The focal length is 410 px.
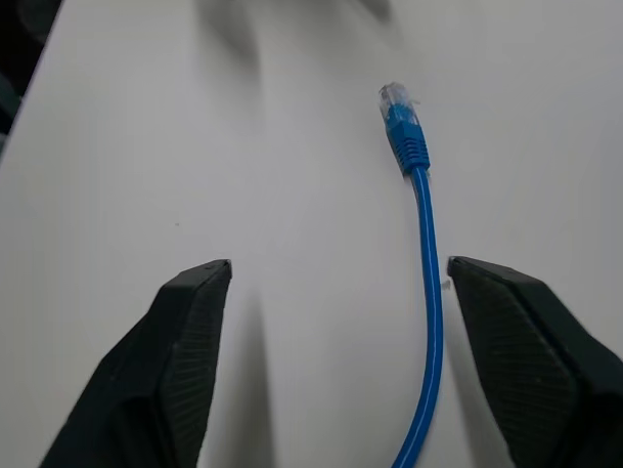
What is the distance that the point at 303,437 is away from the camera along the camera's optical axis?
0.372 feet

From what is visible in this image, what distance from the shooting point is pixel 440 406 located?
0.384 feet

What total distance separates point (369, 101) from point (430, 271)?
0.085 metres

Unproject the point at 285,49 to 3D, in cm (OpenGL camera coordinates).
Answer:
(-1.3, 9.1, -19.8)

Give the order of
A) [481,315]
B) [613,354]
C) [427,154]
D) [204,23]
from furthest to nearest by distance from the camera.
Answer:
[204,23] > [427,154] > [481,315] > [613,354]

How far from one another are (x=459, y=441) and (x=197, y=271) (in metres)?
0.086

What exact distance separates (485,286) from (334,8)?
0.183 meters

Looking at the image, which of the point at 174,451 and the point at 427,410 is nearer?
the point at 174,451

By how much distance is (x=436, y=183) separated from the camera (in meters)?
0.157

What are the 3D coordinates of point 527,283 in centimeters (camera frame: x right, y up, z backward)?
(4.1, -0.9, -7.8)

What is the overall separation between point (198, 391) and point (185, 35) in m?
0.190

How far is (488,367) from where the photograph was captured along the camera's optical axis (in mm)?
84

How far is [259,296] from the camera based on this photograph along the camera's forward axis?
133mm

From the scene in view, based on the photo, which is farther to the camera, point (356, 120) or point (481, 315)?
point (356, 120)

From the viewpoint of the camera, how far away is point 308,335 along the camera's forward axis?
0.127 metres

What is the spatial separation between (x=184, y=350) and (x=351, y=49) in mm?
175

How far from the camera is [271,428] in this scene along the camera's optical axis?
115 millimetres

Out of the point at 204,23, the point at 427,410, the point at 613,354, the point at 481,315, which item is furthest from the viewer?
the point at 204,23

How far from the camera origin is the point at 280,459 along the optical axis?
0.111 m

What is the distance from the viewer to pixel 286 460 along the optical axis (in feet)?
0.363

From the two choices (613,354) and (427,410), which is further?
(427,410)

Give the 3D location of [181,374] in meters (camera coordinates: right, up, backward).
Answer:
(-0.021, -0.023, -0.065)

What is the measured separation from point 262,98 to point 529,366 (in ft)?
0.506
